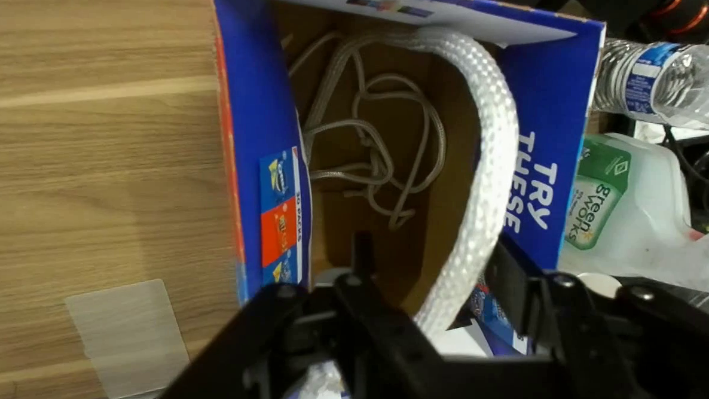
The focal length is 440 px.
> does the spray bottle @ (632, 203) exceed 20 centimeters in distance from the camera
Yep.
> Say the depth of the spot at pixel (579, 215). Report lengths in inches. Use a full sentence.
Along the camera's viewing axis, the spot at pixel (579, 215) is 15.7 inches out.
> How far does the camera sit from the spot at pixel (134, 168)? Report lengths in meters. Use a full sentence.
From the viewpoint of this photo, the spot at pixel (134, 168) is 0.399 meters away.
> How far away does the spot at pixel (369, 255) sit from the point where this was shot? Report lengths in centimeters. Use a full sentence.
Along the camera's viewing axis, the spot at pixel (369, 255) is 15.1 centimeters out.
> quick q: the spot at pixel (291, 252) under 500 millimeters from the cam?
Yep.
